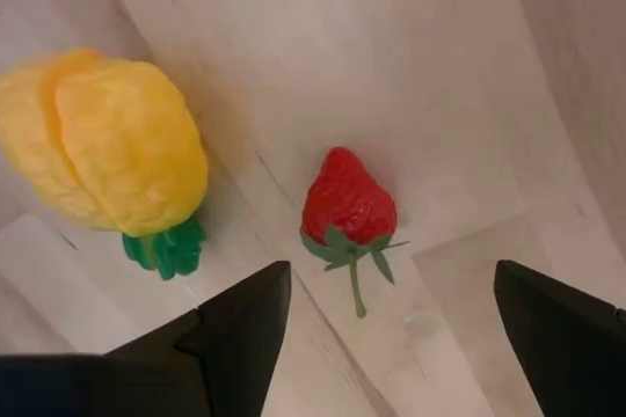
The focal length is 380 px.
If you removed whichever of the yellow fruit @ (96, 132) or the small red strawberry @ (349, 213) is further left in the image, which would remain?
The small red strawberry.

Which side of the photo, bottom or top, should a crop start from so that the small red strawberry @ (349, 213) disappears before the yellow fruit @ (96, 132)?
Bottom.

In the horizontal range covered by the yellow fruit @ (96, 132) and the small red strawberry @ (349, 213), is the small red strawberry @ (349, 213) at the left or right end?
Right.

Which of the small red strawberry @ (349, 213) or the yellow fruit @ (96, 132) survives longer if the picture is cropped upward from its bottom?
The yellow fruit.

